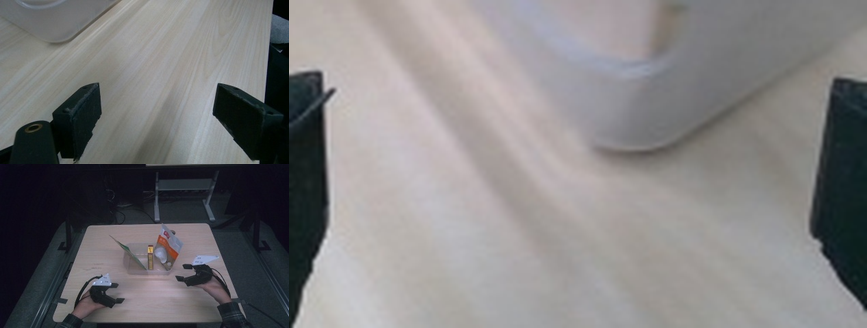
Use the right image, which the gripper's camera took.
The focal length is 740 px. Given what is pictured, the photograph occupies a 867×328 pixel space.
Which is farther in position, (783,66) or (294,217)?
(783,66)

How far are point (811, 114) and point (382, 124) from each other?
0.125m

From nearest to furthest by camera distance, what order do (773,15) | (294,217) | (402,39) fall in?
(294,217) < (773,15) < (402,39)

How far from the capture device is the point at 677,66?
167 millimetres

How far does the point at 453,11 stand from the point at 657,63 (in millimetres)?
101

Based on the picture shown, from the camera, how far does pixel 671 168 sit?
212mm

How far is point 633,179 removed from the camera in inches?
8.26

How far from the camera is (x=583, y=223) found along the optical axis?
0.203 metres

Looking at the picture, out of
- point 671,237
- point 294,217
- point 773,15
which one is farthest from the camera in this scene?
point 671,237

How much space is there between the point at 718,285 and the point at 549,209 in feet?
0.155

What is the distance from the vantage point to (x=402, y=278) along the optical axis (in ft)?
0.637

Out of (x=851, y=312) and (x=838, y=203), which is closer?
(x=838, y=203)

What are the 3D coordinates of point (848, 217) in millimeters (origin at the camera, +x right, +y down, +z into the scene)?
(33, 6, 97)

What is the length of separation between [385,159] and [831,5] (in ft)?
0.427

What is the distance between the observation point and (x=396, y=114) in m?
0.219

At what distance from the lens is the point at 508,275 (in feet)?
0.642

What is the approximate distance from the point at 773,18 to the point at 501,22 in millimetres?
73

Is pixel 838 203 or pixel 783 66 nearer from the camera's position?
pixel 838 203

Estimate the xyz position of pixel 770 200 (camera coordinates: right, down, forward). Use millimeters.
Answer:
(51, 9, 208)

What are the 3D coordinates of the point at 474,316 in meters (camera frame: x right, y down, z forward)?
(-0.026, 0.037, 0.190)

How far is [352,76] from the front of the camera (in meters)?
0.226

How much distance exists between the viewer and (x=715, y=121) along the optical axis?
221 millimetres

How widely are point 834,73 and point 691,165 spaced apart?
0.182 feet
